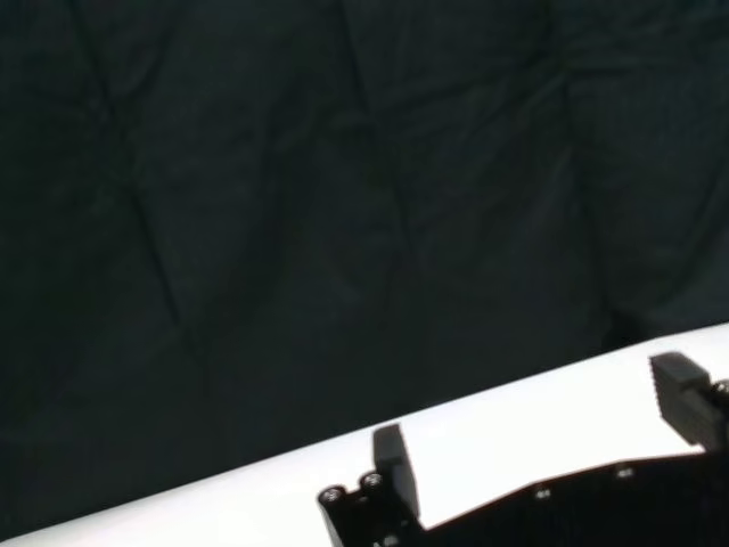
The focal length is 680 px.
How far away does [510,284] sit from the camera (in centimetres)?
61.1

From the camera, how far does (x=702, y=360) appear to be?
566 millimetres

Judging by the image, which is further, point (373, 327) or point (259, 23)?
point (373, 327)

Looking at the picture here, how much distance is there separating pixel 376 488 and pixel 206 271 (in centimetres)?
41.9

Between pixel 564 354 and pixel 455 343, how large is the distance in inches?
4.27

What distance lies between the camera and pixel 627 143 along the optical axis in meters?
0.594

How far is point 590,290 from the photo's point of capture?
63.5 centimetres

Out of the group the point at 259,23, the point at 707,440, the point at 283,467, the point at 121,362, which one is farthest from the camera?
the point at 283,467

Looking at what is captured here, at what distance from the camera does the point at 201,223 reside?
0.547 metres

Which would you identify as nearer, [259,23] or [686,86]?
[259,23]

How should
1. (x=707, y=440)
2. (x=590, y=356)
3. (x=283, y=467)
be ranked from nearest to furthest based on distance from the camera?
(x=707, y=440)
(x=283, y=467)
(x=590, y=356)

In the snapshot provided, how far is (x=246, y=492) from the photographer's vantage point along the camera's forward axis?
582 mm

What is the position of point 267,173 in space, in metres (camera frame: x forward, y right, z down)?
(0.549, -0.085, -0.090)

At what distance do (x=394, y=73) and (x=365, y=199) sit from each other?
10.2cm

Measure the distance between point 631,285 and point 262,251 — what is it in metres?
0.339

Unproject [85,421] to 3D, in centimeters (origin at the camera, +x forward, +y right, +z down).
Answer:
(57.4, -23.8, 11.2)

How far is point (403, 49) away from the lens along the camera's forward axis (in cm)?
54.0

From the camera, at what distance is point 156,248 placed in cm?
54.6

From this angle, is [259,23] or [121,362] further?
[121,362]

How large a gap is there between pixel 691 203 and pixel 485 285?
193mm

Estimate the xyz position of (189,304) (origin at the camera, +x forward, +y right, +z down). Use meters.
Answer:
(0.561, -0.150, 0.015)

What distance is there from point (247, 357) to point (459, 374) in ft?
0.629

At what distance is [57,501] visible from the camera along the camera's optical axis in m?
0.588
